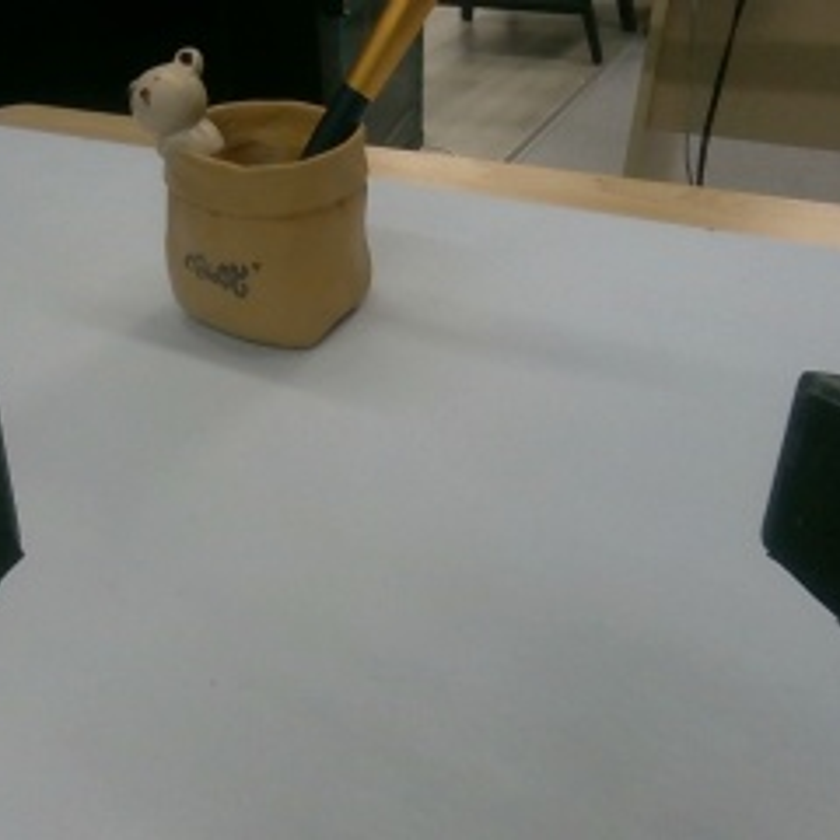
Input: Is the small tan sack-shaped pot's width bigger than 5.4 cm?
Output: yes
